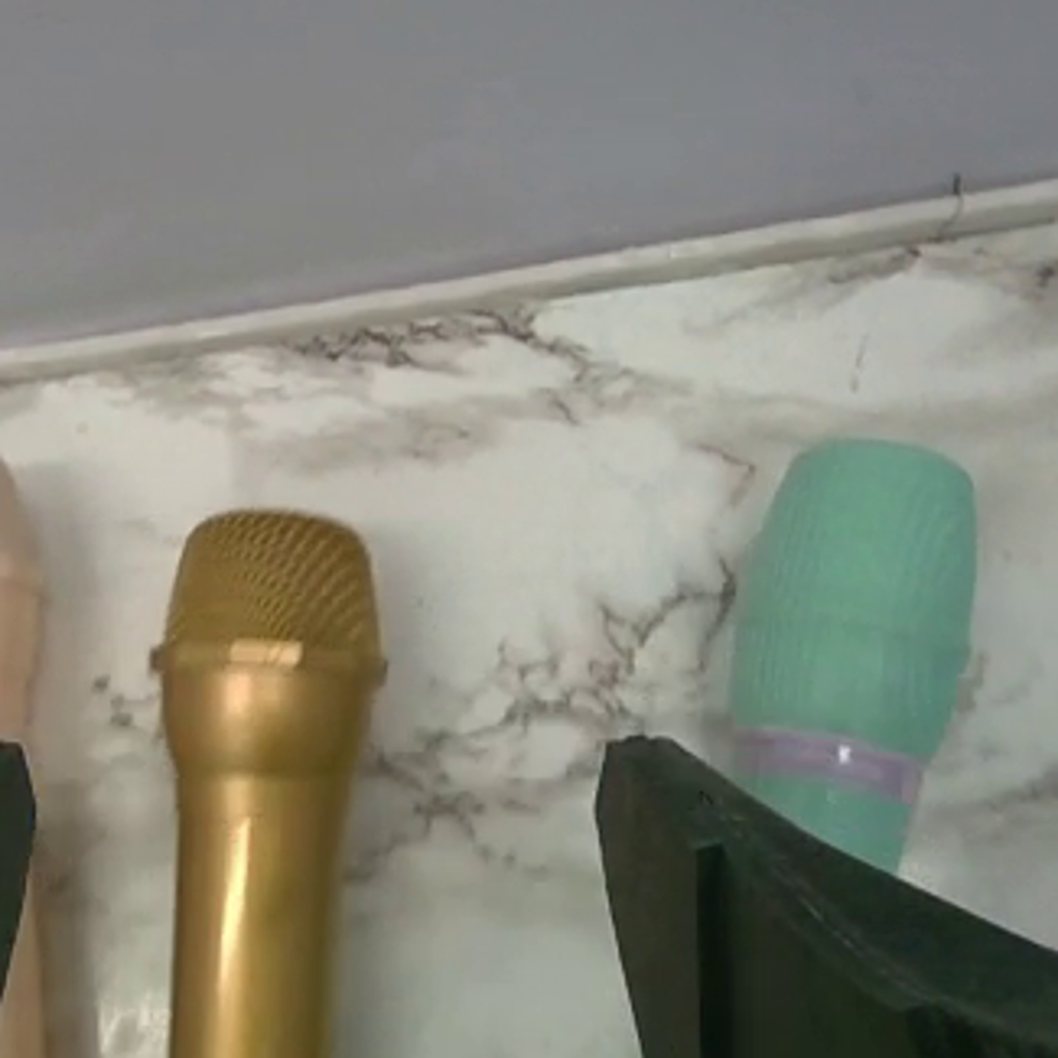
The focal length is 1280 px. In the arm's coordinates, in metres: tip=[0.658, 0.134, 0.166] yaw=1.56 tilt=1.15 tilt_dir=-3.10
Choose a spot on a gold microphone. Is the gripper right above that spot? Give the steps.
Gold microphone: at (268, 659)
Where the gripper would land: (420, 864)
Gap right in the picture ≈ -0.025 m
Gap up in the picture ≈ 0.037 m
Picture right, in the arm's axes = (cos(yaw), sin(yaw)) = (cos(1.56), sin(1.56)) = (0.011, 1.000)
Picture up, in the arm's axes = (-sin(yaw), cos(yaw)) = (-1.000, 0.011)
Move = gap right × picture right + gap up × picture up = -0.025 × (0.011, 1.000) + 0.037 × (-1.000, 0.011) = (-0.037, -0.025) m
Target = tip + move = (0.658, 0.134) + (-0.037, -0.025) = (0.621, 0.109) m
Distance to move = √((-0.037)² + (-0.025)²) = 0.045 m
Lined up (within 0.02 m)? 0.045 ≥ 0.02, so no
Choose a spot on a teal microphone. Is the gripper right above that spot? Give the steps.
Teal microphone: at (854, 603)
Where the gripper would land: (420, 864)
Gap right in the picture ≈ 0.089 m
Gap up in the picture ≈ 0.045 m
Picture right, in the arm's axes = (cos(yaw), sin(yaw)) = (cos(1.56), sin(1.56)) = (0.011, 1.000)
Picture up, in the arm's axes = (-sin(yaw), cos(yaw)) = (-1.000, 0.011)
Move = gap right × picture right + gap up × picture up = 0.089 × (0.011, 1.000) + 0.045 × (-1.000, 0.011) = (-0.044, 0.089) m
Target = tip + move = (0.658, 0.134) + (-0.044, 0.089) = (0.614, 0.223) m
Distance to move = √((-0.044)² + 0.089²) = 0.099 m
Lined up (within 0.02 m)? 0.099 ≥ 0.02, so no
